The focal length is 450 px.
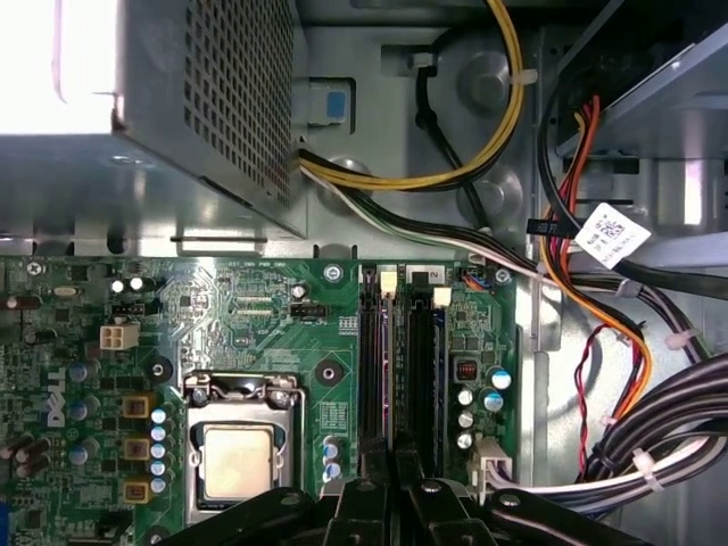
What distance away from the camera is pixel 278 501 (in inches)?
3.99

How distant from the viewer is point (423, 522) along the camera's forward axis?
8.8 centimetres

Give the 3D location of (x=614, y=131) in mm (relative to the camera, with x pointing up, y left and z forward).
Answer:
(54, -93, 165)

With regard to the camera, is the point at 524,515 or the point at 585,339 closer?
the point at 524,515

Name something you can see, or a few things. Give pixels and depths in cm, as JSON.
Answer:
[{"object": "ram stick", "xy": [389, 377], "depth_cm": 18.5}, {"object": "processor socket", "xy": [240, 456], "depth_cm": 18.9}]

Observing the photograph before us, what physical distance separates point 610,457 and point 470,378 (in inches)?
2.36

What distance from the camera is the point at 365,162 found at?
0.205m

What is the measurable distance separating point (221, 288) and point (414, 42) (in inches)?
5.55

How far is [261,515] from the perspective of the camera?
92 mm

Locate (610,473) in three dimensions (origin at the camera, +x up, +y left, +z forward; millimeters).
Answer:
(-59, -75, 135)

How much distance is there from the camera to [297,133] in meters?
0.180

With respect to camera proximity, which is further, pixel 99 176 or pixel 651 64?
pixel 651 64

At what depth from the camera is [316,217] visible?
0.673 ft

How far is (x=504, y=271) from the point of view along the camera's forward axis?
191 millimetres

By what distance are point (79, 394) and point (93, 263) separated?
0.191 feet

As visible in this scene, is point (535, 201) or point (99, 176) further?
point (535, 201)

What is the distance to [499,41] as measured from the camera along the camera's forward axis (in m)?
0.202

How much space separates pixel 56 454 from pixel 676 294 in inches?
11.42
